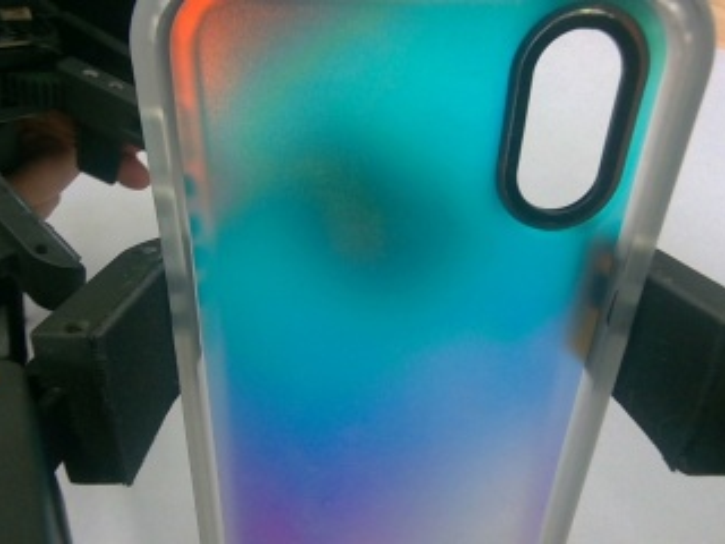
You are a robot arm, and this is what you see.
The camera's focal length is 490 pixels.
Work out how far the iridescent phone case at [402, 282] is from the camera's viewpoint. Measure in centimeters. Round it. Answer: I'd estimate 8cm.
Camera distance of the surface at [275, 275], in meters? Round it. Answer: Maybe 0.08m.
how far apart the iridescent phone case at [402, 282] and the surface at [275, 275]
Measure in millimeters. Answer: Around 22mm.
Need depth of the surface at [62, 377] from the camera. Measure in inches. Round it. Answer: I'd say 3in.
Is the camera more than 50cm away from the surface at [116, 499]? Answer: No.
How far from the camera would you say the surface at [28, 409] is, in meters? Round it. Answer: Estimated at 0.06m.
